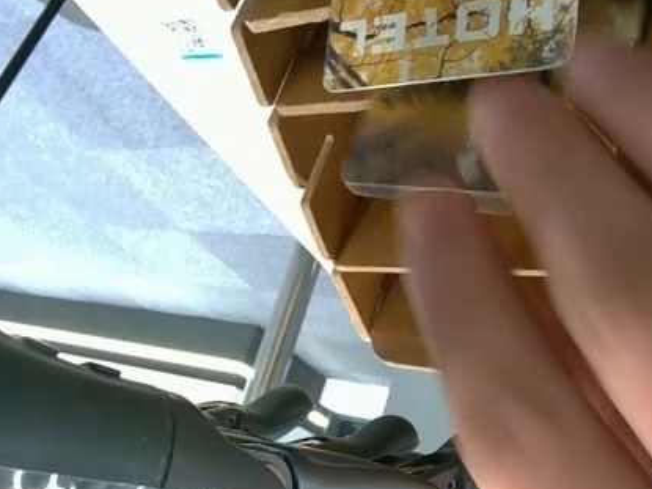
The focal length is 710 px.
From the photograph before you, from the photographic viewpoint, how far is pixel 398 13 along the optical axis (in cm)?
14.6

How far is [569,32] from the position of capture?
0.408ft

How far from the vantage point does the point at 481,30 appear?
5.30 inches

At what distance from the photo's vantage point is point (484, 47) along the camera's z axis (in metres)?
0.134

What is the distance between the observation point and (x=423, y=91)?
0.144m

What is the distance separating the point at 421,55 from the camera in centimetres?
14.1

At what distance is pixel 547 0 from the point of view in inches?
5.04

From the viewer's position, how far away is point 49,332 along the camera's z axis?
3120 mm

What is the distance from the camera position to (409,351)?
0.698 ft
